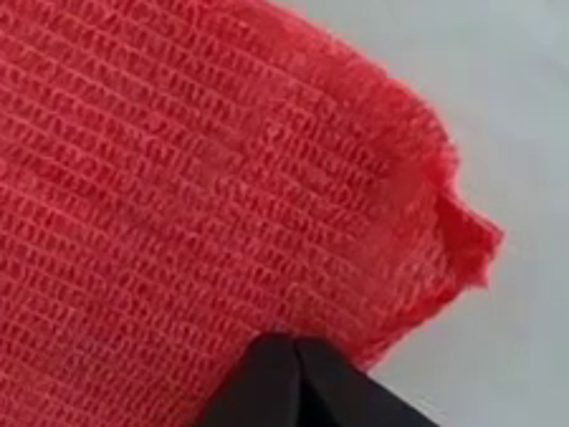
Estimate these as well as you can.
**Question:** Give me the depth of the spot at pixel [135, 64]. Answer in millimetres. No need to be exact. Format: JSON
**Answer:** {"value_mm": 99}

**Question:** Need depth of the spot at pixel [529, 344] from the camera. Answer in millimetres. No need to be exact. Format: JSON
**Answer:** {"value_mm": 112}

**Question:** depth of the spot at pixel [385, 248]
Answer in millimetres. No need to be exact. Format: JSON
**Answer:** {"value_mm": 105}

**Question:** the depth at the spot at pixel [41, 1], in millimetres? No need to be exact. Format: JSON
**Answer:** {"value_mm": 96}

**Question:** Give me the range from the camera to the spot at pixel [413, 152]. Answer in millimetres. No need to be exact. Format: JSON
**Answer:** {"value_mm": 102}

